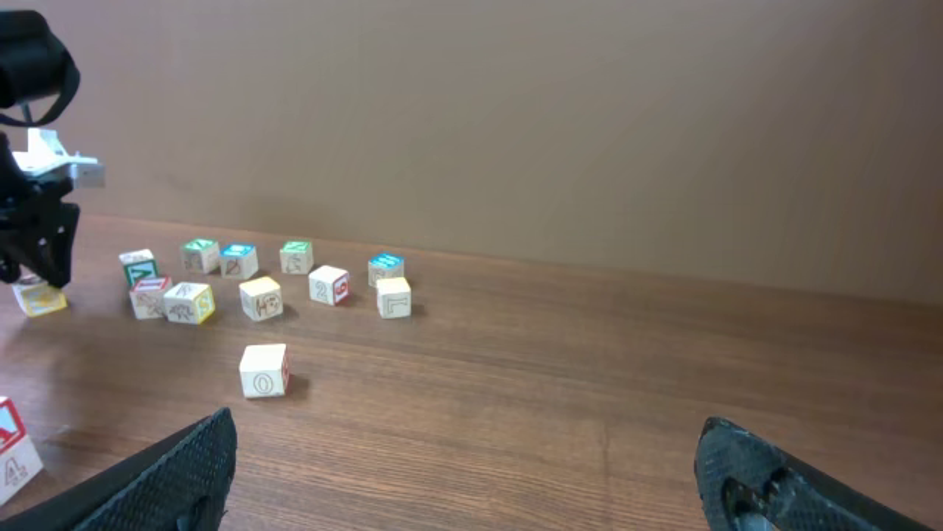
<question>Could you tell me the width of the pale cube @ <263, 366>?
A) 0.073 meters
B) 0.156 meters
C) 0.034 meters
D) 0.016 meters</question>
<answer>C</answer>
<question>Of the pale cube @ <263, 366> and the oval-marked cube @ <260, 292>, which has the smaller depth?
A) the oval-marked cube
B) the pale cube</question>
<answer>B</answer>
